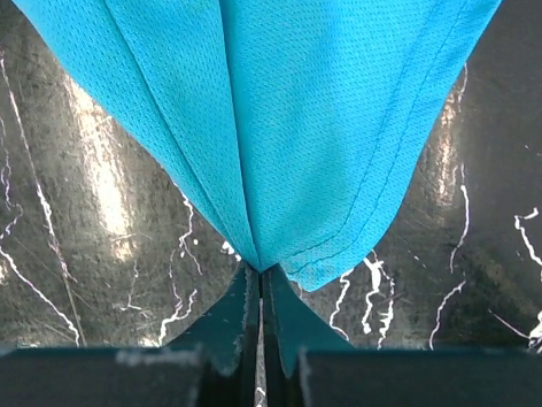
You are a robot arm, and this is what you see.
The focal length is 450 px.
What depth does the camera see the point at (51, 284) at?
0.201m
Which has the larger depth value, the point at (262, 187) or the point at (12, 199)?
The point at (12, 199)
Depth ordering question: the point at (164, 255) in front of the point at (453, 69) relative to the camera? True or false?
False
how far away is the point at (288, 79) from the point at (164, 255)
0.096m
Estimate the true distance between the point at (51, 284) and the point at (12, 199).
0.043m
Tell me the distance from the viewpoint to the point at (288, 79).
0.150m
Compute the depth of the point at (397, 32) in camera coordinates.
0.155m
